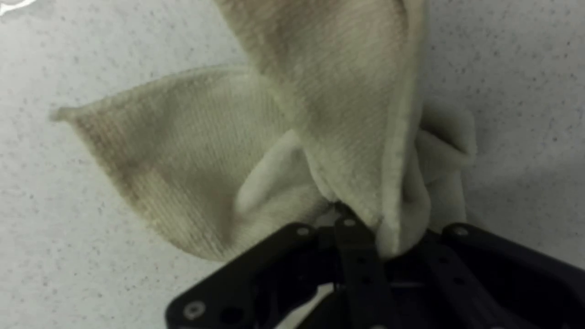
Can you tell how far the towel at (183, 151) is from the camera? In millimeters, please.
The depth is 161 mm.
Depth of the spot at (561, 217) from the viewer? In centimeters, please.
Maybe 19 cm.
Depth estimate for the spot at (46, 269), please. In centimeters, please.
I'd say 18 cm.
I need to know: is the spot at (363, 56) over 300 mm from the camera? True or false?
false
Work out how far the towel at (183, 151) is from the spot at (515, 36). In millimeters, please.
Roughly 162 mm in a straight line.
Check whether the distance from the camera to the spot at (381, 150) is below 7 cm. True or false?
false
